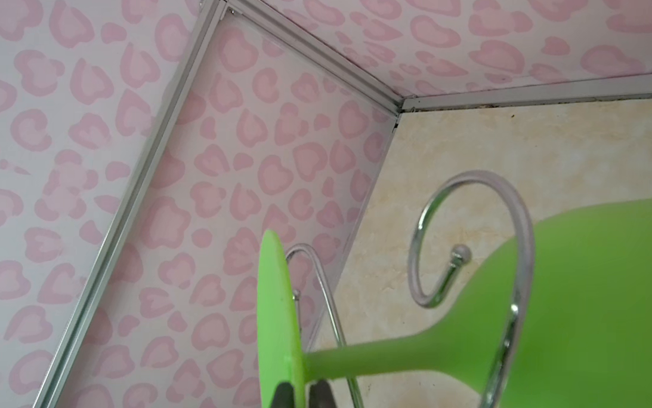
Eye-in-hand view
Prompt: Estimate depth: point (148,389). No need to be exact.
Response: 72 cm

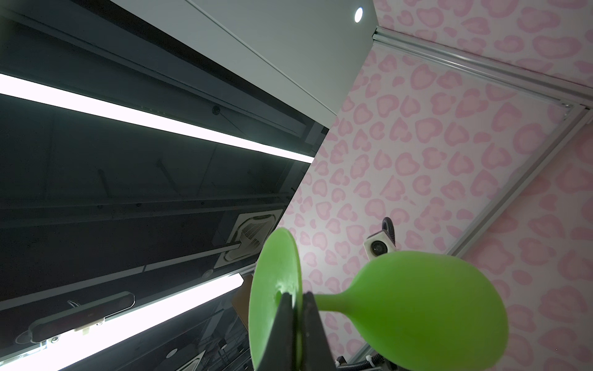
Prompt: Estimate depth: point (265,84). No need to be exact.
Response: 184 cm

